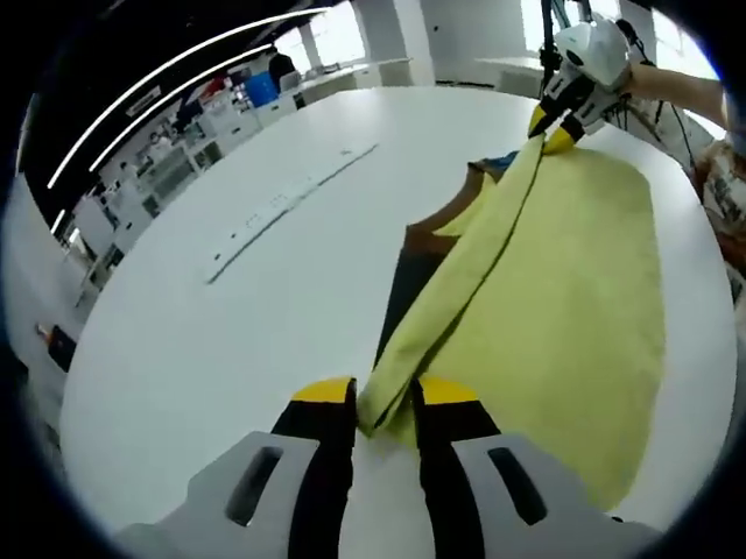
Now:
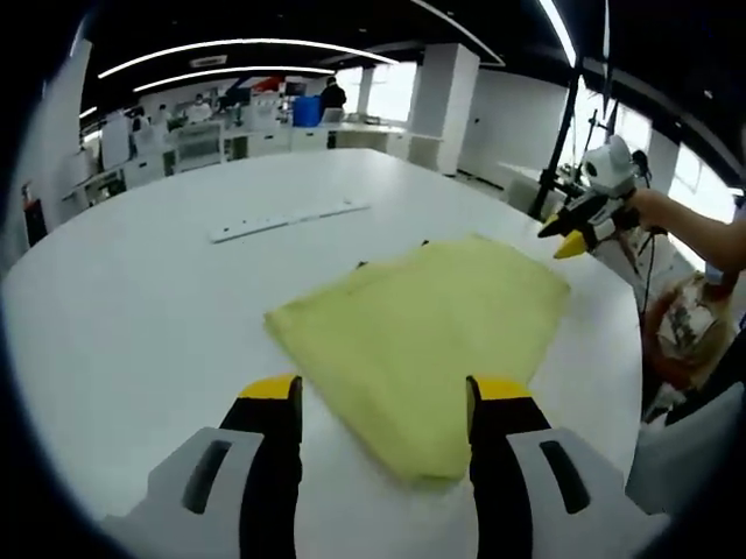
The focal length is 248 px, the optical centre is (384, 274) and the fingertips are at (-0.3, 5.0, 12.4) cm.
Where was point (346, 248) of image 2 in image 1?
[365, 208]
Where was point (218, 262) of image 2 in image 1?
[220, 297]
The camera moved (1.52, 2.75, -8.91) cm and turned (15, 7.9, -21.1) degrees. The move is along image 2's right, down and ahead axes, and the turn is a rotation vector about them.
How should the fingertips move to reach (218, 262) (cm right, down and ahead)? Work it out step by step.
Match in image 1: (220, 297)
Lens distortion: significant, but it mostly cancels in the depth
With the camera's turn undone = (220, 297) rotated by (-15, -7.9, 21.1) degrees = (151, 292)
Parallax in x = 151 - 218 = -67 px
Pixels from centre = 151 - 384 = -233 px
Depth = (focal length * move right - pixels from centre * move ahead) / parallax = (248 * 1.52 - (-233) * (-8.91)) / (-67) = (376.96 - 2076.03) / (-67) = -1699.07 / (-67) = 25.4 cm
Right of the camera ≈ -20.2 cm
Down from the camera ≈ -1.4 cm
From the fingertips = (right, down, depth) - fingertips = (-20.2, -1.4, 25.4) - (-0.3, 5.0, 12.4) = (-19.9, -6.4, 13.0) cm
Between the fingers? no
